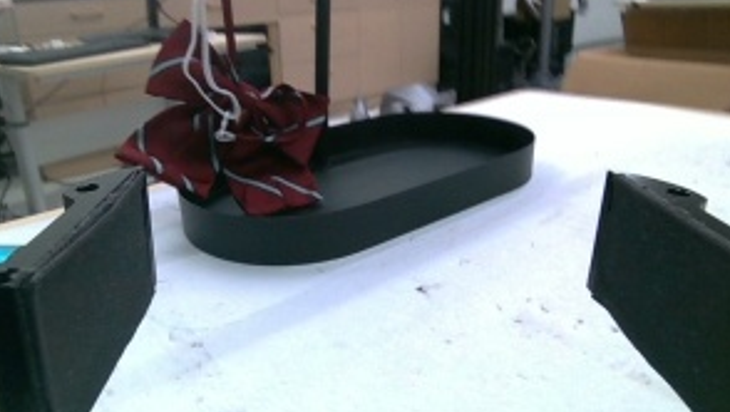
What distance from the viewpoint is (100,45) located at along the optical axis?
1.417m

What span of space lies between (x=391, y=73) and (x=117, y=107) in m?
2.161

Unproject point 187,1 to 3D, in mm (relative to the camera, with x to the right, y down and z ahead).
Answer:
(-862, -996, 2485)

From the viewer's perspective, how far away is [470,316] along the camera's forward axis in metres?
0.257

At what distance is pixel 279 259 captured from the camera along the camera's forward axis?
0.301 meters

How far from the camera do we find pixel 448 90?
4076 mm

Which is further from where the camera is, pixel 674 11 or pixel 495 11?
pixel 674 11

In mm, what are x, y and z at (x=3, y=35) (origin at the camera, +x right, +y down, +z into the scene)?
(-1555, -730, 2128)

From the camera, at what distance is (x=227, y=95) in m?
0.336

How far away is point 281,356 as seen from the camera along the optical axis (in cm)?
22.9

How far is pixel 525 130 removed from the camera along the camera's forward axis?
1.485ft

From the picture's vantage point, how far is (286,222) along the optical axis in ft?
0.957

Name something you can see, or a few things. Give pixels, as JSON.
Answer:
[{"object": "white cord", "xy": [204, 70]}]

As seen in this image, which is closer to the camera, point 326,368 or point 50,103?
point 326,368

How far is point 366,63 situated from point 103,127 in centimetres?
199.5

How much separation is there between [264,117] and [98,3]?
2.300 meters

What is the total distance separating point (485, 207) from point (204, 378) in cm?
22.9

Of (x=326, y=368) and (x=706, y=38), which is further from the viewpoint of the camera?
(x=706, y=38)
